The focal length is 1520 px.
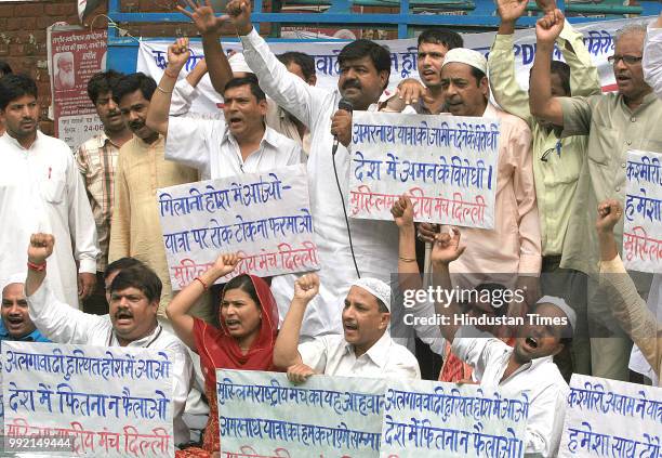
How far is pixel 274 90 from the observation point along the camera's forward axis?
7.64 m

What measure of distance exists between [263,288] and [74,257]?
1648 mm

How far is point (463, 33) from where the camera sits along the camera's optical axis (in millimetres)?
9164

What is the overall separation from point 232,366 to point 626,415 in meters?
1.92

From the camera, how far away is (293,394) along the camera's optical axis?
689 cm

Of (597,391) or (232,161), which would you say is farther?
(232,161)

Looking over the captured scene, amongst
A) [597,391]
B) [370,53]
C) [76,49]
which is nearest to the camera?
[597,391]

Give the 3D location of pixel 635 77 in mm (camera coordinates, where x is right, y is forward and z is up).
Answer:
(1371, 6836, 682)

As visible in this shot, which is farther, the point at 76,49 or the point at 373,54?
the point at 76,49

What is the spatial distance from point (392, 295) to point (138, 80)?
2.02 metres

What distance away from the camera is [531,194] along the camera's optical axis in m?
7.21

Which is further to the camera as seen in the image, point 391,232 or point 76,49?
point 76,49

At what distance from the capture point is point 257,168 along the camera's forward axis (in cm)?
780

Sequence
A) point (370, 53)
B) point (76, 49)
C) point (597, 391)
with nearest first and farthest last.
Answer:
point (597, 391) → point (370, 53) → point (76, 49)

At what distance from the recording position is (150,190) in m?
8.11

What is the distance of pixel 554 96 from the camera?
7.17 metres

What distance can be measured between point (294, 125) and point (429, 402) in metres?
2.19

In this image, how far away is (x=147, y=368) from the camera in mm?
7191

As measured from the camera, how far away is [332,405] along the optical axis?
6.80 metres

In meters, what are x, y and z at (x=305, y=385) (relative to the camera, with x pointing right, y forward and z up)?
(-0.11, 6.85, -0.71)

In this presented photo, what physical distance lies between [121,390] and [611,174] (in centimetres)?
251

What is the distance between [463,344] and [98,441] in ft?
5.97

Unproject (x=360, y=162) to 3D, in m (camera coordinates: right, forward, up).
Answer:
(0.15, 7.41, 0.32)
